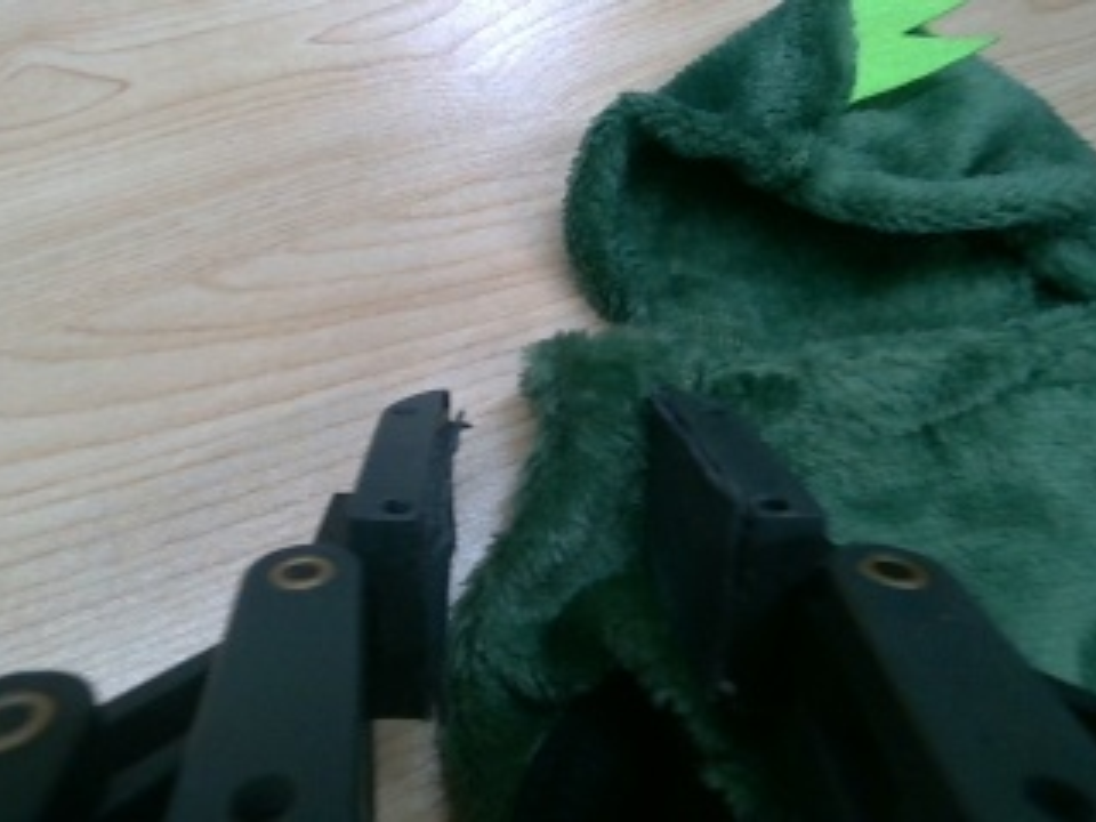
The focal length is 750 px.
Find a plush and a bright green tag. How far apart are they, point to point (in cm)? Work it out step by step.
Plush: at (881, 265), depth ≈ 11.6 cm
Bright green tag: at (902, 56), depth ≈ 13.4 cm
Difference in the image plane ≈ 4.4 cm
Depth difference = 13.4 − 11.6 = 1.8 cm
Total distance = √(difference in the image plane² + depth difference²) = √(4.4² + 1.8²) = 4.8 cm
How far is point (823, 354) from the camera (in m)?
0.10
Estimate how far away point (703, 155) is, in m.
0.12
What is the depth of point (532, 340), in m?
0.13
